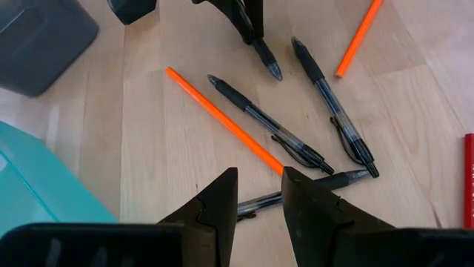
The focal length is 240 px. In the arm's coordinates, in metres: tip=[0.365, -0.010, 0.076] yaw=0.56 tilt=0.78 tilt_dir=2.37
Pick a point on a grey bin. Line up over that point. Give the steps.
Grey bin: pixel (48, 27)
Spot straight below the gripper: (278, 202)
Offset right in the picture: about -0.223 m
Offset up in the picture: about 0.177 m
Picture right, in the arm's axes = (cos(yaw), sin(yaw)) = (cos(0.56), sin(0.56)) = (0.847, 0.531)
Picture up, in the arm's axes = (-sin(yaw), cos(yaw)) = (-0.531, 0.847)
Move = offset right * picture right + offset up * picture up = -0.223 * (0.847, 0.531) + 0.177 * (-0.531, 0.847) = (-0.283, 0.032) m
New position = tip + move = (0.365, -0.010) + (-0.283, 0.032) = (0.082, 0.022) m
Distance to move = sqrt((-0.283)^2 + 0.032^2) = 0.285 m
Lined up already (within 0.02 m)? 0.285 >= 0.02, so no
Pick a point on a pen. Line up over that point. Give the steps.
Pen: pixel (343, 123)
Spot straight below the gripper: (278, 202)
Offset right in the picture: about 0.055 m
Offset up in the picture: about 0.058 m
Picture right, in the arm's axes = (cos(yaw), sin(yaw)) = (cos(0.56), sin(0.56)) = (0.847, 0.531)
Picture up, in the arm's axes = (-sin(yaw), cos(yaw)) = (-0.531, 0.847)
Move = offset right * picture right + offset up * picture up = 0.055 * (0.847, 0.531) + 0.058 * (-0.531, 0.847) = (0.016, 0.078) m
New position = tip + move = (0.365, -0.010) + (0.016, 0.078) = (0.381, 0.068) m
Distance to move = sqrt(0.016^2 + 0.078^2) = 0.080 m
Lined up already (within 0.02 m)? 0.080 >= 0.02, so no
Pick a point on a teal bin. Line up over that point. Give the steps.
Teal bin: pixel (45, 196)
Spot straight below the gripper: (278, 202)
Offset right in the picture: about -0.155 m
Offset up in the picture: about 0.000 m
Picture right, in the arm's axes = (cos(yaw), sin(yaw)) = (cos(0.56), sin(0.56)) = (0.847, 0.531)
Picture up, in the arm's axes = (-sin(yaw), cos(yaw)) = (-0.531, 0.847)
Move = offset right * picture right + offset up * picture up = -0.155 * (0.847, 0.531) + 0.000 * (-0.531, 0.847) = (-0.131, -0.082) m
New position = tip + move = (0.365, -0.010) + (-0.131, -0.082) = (0.234, -0.092) m
Distance to move = sqrt((-0.131)^2 + (-0.082)^2) = 0.155 m
Lined up already (within 0.02 m)? 0.155 >= 0.02, so no
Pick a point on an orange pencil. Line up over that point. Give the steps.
Orange pencil: pixel (371, 14)
Spot straight below the gripper: (278, 202)
Offset right in the picture: about 0.097 m
Offset up in the picture: about 0.164 m
Picture right, in the arm's axes = (cos(yaw), sin(yaw)) = (cos(0.56), sin(0.56)) = (0.847, 0.531)
Picture up, in the arm's axes = (-sin(yaw), cos(yaw)) = (-0.531, 0.847)
Move = offset right * picture right + offset up * picture up = 0.097 * (0.847, 0.531) + 0.164 * (-0.531, 0.847) = (-0.005, 0.190) m
New position = tip + move = (0.365, -0.010) + (-0.005, 0.190) = (0.360, 0.180) m
Distance to move = sqrt((-0.005)^2 + 0.190^2) = 0.190 m
Lined up already (within 0.02 m)? 0.190 >= 0.02, so no
